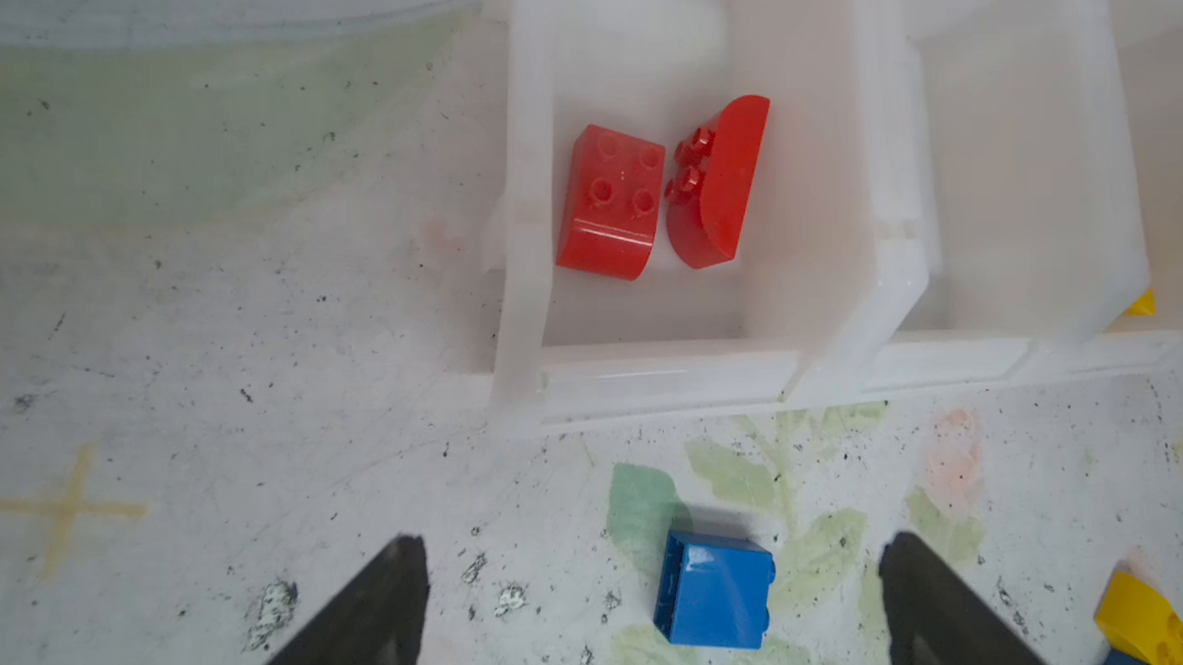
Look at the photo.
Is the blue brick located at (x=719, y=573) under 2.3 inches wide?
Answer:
Yep
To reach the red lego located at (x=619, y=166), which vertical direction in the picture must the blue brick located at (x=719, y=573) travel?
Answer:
Up
